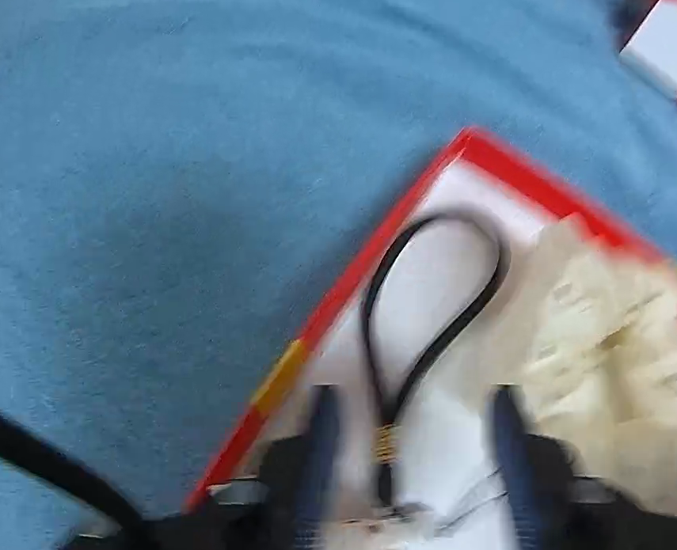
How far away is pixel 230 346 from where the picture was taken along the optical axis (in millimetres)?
172

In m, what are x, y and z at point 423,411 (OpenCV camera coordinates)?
(0.029, 0.049, 0.166)

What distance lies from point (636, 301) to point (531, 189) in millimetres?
70

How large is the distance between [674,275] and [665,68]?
0.821 feet

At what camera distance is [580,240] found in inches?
5.95

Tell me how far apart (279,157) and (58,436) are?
148mm

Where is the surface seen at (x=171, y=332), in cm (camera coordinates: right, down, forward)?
(-6.2, 2.1, 17.1)

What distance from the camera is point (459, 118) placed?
0.785ft

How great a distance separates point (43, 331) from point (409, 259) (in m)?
0.149

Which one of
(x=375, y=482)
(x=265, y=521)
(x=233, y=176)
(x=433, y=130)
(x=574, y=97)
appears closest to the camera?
(x=265, y=521)

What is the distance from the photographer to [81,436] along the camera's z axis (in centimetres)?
14.9

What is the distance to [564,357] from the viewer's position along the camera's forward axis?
0.141m

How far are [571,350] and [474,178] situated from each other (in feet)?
0.330

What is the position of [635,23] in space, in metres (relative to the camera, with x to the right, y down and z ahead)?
(0.261, -0.234, 0.340)

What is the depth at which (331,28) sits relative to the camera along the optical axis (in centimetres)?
26.2

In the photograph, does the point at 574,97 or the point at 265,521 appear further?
the point at 574,97

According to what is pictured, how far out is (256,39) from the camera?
0.248 m

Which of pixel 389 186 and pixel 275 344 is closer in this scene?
pixel 275 344

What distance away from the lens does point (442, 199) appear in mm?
207

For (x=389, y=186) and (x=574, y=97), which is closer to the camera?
(x=389, y=186)

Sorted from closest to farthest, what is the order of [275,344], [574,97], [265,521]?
[265,521] < [275,344] < [574,97]

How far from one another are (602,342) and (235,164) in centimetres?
16.5

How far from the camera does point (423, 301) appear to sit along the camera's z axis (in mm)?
185
